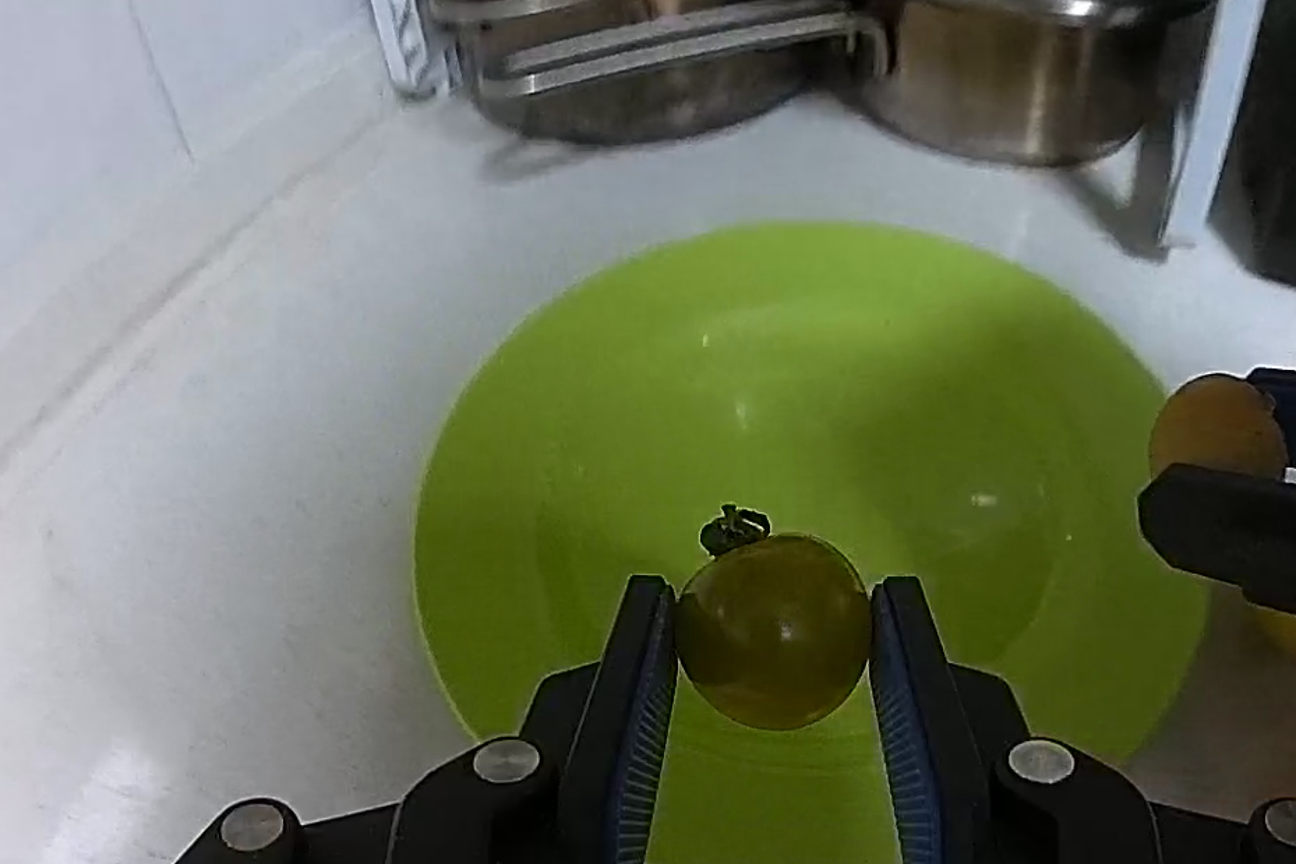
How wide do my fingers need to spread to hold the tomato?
around 2.8 cm

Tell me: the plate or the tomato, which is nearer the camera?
the tomato

